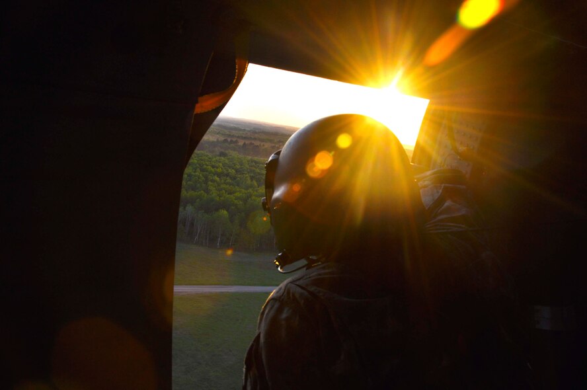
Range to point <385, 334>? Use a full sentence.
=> Point <385, 334> has a depth from the camera of 79.9 cm.
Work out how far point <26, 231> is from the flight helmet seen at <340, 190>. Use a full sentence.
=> The Euclidean distance from point <26, 231> to the flight helmet seen at <340, 190> measures 50.4 cm.
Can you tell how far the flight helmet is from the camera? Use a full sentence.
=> The depth of the flight helmet is 91.0 cm.
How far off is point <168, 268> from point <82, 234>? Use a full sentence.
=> The actual distance between point <82, 234> and point <168, 268> is close to 13.7 cm.
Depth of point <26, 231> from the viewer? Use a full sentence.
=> The camera's distance to point <26, 231> comes out to 75.7 cm.
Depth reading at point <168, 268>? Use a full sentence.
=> The estimated depth of point <168, 268> from the camera is 81.7 cm.
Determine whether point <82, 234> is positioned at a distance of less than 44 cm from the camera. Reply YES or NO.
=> NO.
